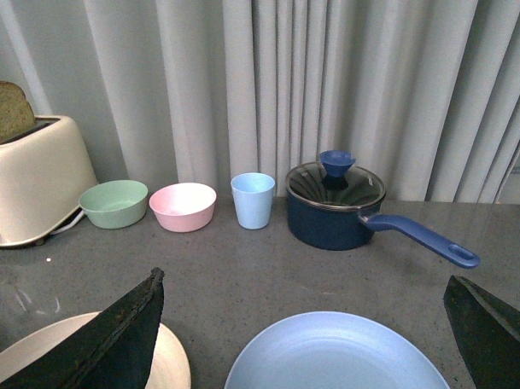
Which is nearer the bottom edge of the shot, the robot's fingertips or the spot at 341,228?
the robot's fingertips
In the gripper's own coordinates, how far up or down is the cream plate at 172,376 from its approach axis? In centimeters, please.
24.3 centimeters down
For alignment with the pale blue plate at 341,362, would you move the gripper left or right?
right
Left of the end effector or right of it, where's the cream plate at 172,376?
left
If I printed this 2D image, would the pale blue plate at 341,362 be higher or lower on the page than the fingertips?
lower
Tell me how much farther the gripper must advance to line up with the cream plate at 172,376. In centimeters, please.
13.1 centimeters
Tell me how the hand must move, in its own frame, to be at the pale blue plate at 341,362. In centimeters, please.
6.6 centimeters right, 26.4 centimeters down, 16.3 centimeters forward
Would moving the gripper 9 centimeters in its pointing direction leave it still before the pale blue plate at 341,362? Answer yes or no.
yes
